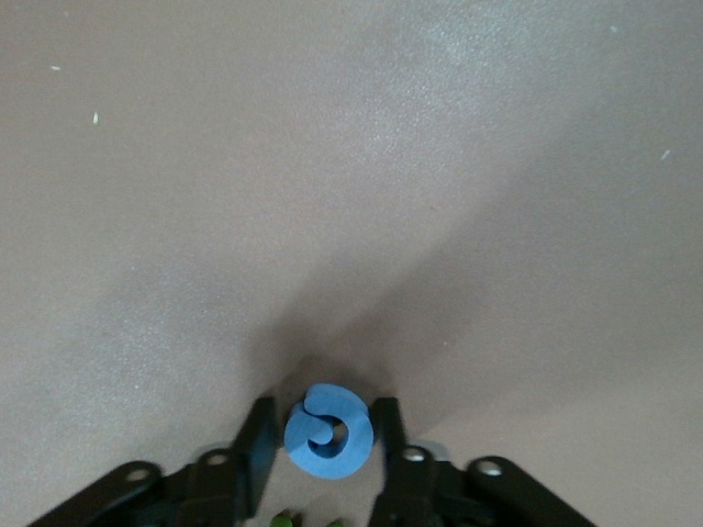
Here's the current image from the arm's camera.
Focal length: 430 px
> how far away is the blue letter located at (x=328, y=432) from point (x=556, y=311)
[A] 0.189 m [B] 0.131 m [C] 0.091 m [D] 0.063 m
C
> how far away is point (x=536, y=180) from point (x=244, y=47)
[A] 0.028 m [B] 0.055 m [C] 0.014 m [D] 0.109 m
D
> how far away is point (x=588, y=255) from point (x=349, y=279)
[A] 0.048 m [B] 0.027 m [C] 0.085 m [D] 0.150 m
C
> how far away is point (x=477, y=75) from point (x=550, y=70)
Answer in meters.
0.025 m
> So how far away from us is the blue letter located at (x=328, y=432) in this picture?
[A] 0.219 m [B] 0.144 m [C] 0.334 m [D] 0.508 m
B
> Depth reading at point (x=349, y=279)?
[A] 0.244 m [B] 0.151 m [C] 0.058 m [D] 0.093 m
B
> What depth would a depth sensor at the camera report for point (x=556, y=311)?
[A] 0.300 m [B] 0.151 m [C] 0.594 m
B
